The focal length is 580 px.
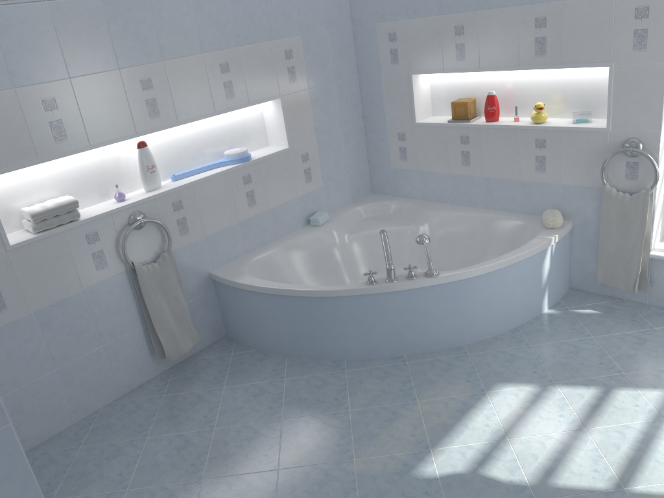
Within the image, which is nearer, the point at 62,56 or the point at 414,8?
the point at 62,56

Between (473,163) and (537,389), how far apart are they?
1576 millimetres

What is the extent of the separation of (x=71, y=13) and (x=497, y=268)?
95.6 inches

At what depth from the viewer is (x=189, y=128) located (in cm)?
341

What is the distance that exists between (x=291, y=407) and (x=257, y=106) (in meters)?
1.95

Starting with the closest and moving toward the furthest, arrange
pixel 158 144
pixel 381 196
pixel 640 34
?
1. pixel 640 34
2. pixel 158 144
3. pixel 381 196

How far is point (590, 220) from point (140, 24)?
2.68 meters

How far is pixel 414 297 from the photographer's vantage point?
9.90 feet

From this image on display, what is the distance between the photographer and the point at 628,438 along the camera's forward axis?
2.38 m

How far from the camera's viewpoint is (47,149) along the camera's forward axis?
8.78 feet

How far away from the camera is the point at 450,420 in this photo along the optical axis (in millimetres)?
2626

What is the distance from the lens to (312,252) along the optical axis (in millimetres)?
3820

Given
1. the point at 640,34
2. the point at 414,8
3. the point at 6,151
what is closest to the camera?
the point at 6,151

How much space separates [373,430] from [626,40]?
7.46 feet

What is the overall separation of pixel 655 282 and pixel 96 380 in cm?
310

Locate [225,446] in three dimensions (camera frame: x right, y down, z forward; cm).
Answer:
(-49, 92, 268)

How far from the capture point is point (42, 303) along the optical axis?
9.11ft

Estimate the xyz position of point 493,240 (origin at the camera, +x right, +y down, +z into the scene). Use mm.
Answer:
(1033, -56, 3686)

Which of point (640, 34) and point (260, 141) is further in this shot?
point (260, 141)

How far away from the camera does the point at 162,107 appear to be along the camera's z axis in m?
3.06

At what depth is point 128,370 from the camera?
10.4 ft

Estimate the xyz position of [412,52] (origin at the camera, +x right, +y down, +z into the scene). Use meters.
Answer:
(0.52, -1.27, 3.73)
